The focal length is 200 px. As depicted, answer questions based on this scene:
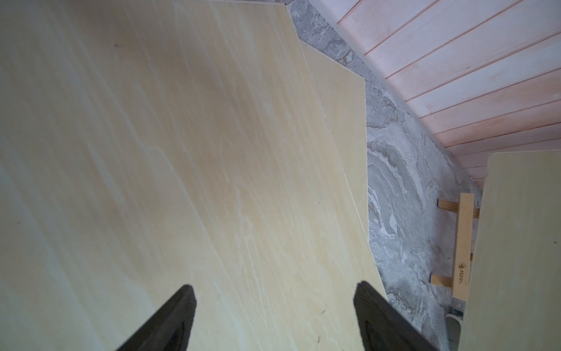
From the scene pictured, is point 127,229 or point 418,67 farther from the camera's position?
point 418,67

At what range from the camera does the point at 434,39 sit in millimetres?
308

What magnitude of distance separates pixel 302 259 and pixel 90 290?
0.494 ft

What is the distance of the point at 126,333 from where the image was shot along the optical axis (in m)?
0.115

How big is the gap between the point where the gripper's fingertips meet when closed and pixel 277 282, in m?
0.083

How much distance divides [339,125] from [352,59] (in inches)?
5.88

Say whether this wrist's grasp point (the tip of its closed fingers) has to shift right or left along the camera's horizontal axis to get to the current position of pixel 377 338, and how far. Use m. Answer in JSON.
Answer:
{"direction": "right", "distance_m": 0.039}

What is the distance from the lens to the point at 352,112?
0.861 feet

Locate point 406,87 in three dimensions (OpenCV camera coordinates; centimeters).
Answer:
(26.3, -17.3, 39.5)

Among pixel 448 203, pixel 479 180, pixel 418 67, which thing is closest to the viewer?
pixel 418 67

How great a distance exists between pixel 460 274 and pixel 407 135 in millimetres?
256

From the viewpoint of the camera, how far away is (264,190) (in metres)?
0.173

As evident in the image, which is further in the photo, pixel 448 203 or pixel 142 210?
pixel 448 203

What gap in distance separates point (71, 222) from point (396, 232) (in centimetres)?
41.5

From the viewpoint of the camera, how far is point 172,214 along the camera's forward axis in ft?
0.438

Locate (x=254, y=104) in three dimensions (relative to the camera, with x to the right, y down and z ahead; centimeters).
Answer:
(-1.9, -6.2, 17.4)

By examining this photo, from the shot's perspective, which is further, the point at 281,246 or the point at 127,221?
the point at 281,246

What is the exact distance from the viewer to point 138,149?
0.415ft

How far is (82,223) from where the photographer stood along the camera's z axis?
110 mm

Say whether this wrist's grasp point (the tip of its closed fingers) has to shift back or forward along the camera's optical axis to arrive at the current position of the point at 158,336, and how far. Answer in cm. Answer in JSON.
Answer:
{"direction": "back", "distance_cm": 3.0}

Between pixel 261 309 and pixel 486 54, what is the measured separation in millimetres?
463

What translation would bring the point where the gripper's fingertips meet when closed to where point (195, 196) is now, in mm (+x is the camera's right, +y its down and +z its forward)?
(-58, -39, 47)

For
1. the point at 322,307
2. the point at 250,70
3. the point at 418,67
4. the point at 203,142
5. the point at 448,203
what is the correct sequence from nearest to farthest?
the point at 203,142 < the point at 250,70 < the point at 322,307 < the point at 418,67 < the point at 448,203

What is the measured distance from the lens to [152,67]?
0.135 metres

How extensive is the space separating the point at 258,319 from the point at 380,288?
166 mm

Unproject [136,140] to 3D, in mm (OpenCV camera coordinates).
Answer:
(-89, -24, 126)

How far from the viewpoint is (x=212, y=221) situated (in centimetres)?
14.7
